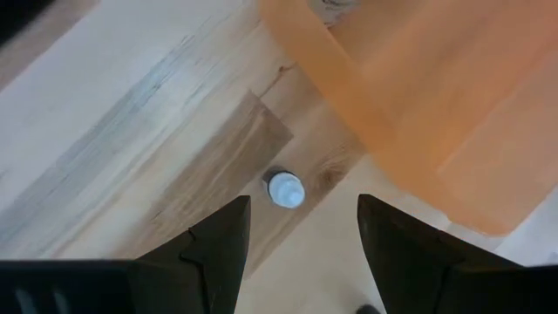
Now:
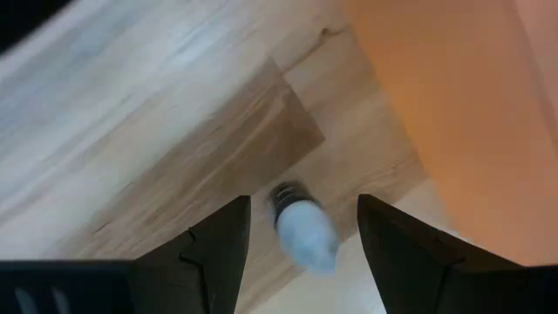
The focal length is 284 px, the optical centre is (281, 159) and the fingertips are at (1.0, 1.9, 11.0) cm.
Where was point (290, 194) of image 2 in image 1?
[277, 175]
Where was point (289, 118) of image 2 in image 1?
[268, 125]
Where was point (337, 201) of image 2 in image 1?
[309, 174]
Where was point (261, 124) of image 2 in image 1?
[250, 132]
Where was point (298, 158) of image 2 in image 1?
[278, 150]
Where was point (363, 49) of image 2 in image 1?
[307, 75]
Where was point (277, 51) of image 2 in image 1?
[253, 85]
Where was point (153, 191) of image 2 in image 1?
[186, 186]
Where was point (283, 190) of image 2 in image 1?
[272, 173]
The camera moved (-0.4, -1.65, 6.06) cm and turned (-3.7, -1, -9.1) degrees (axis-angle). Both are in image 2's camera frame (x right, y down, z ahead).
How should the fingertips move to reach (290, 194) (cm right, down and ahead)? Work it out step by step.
Same point in image 1: (277, 175)
Lens distortion: small
Corrected for the turn = (277, 175) rotated by (3.7, 1, 9.1) degrees = (281, 156)
Shift in y = 156 - 194 = -38 px
Pixels from centre = 156 - 159 = -3 px
Depth = (focal length * move down - pixels from centre * move ahead) / shift = (284 * (-1.65) - (-3) * 6.06) / (-38) = (-468.6 - (-18.18)) / (-38) = -450.42 / (-38) = 11.9 cm
Right of the camera = (x - centre x) * depth / focal length = (290 - 281) * 11.9 / 284 = 0.4 cm
Down from the camera = (y - centre y) * depth / focal length = (194 - 159) * 11.9 / 284 = 1.5 cm
Offset = (right, down, depth) - fingertips = (0.4, 1.5, 11.9) - (1.0, 1.9, 11.0) = (-0.6, -0.4, 0.9) cm
Between the fingers? maybe
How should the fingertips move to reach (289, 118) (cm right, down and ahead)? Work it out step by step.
Same point in image 1: (268, 125)
Lens distortion: small
Corrected for the turn = (268, 125) rotated by (3.7, 1, 9.1) degrees = (280, 105)
Shift in y = 105 - 118 = -13 px
Pixels from centre = 105 - 159 = -54 px
Depth = (focal length * move down - pixels from centre * move ahead) / shift = (284 * (-1.65) - (-54) * 6.06) / (-13) = (-468.6 - (-327.24)) / (-13) = -141.36 / (-13) = 10.9 cm
Right of the camera = (x - centre x) * depth / focal length = (289 - 281) * 10.9 / 284 = 0.3 cm
Down from the camera = (y - centre y) * depth / focal length = (118 - 159) * 10.9 / 284 = -1.6 cm
Offset = (right, down, depth) - fingertips = (0.3, -1.6, 10.9) - (1.0, 1.9, 11.0) = (-0.7, -3.5, -0.1) cm
Between the fingers? no
